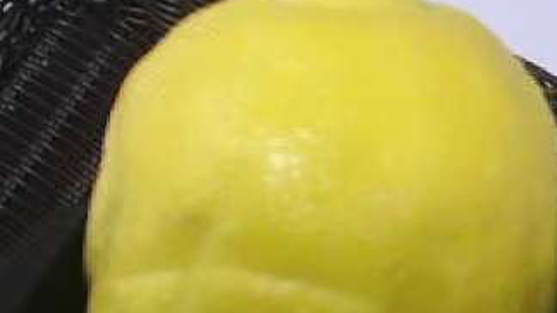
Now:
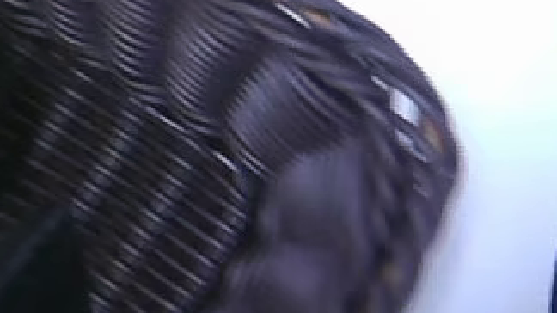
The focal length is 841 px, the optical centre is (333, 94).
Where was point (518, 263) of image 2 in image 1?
out of view
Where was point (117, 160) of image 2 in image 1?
hidden
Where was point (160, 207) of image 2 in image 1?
hidden
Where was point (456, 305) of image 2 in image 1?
out of view
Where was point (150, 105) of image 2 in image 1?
hidden
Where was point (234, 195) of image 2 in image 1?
hidden
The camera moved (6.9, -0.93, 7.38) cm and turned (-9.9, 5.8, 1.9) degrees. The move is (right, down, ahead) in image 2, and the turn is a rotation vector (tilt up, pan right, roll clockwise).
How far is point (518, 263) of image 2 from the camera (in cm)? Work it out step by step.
In image 1: out of view, so can't triangulate
Depth ≈ 25.0 cm
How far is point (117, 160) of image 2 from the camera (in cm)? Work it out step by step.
In image 1: hidden, so can't triangulate
Depth ≈ 23.7 cm
